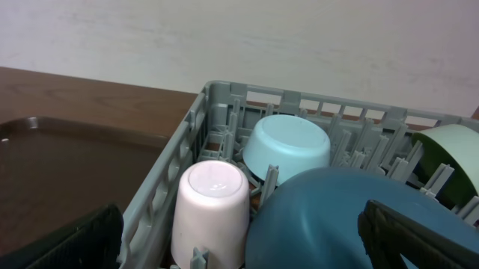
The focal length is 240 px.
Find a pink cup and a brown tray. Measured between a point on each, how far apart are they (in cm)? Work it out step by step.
Pink cup: at (212, 211), depth ≈ 18.0 cm
Brown tray: at (75, 164), depth ≈ 34.2 cm
Difference in the image plane ≈ 21.1 cm
Depth difference = 34.2 - 18.0 = 16.2 cm
Distance = √(difference in the image plane² + depth difference²) = √(21.1² + 16.2²) = 26.6 cm
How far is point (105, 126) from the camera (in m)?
0.415
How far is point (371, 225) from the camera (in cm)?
8.7
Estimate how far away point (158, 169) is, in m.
0.213
